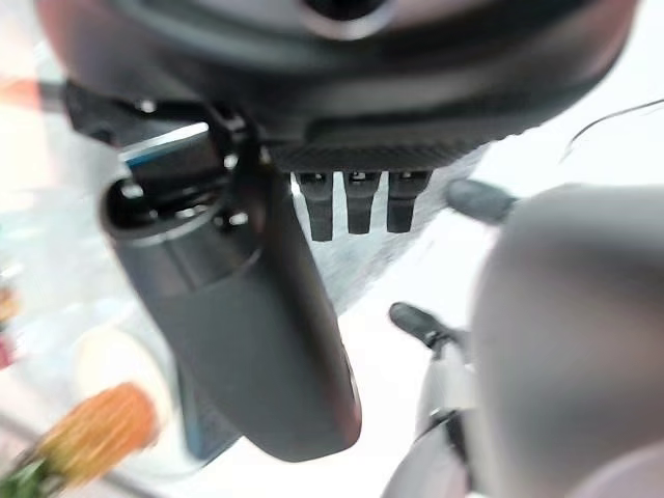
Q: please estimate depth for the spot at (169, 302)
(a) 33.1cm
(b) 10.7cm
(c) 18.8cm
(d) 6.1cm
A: d
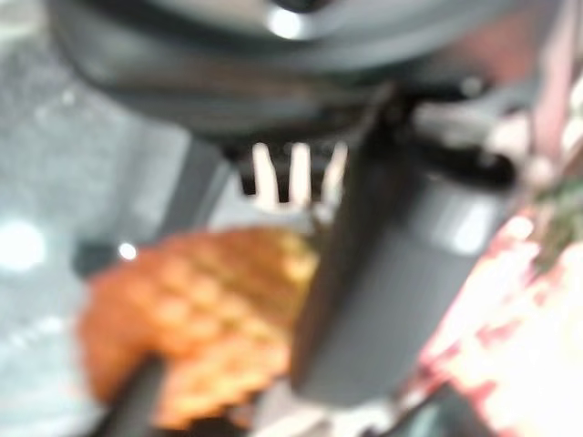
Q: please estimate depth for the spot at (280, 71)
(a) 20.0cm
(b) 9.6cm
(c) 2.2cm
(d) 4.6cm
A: d
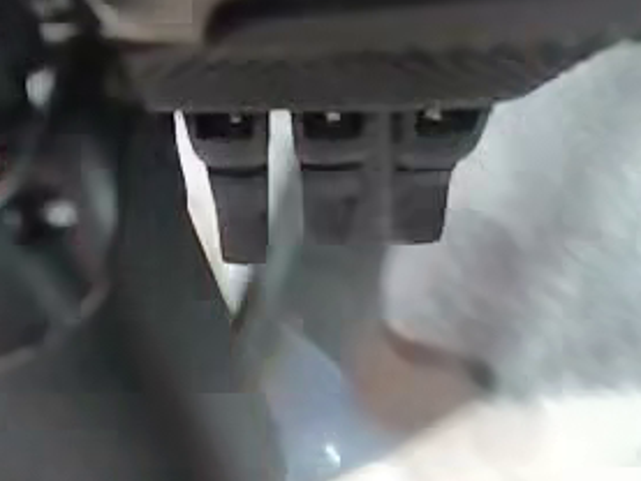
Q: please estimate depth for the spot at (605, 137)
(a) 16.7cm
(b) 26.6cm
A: b
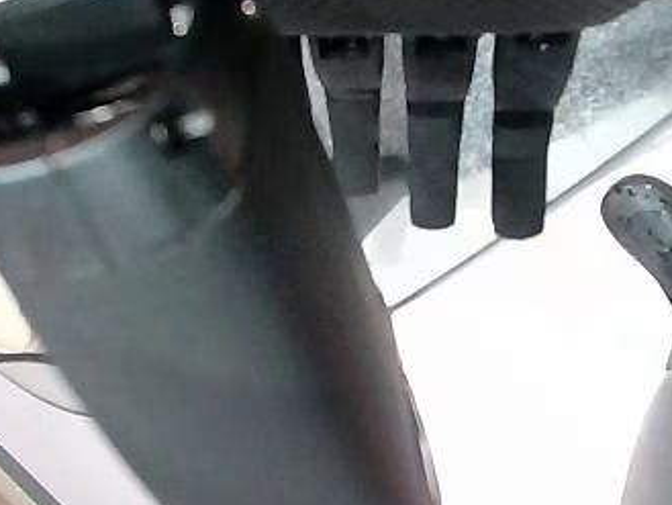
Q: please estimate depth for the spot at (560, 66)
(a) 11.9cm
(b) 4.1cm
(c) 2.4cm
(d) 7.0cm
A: a
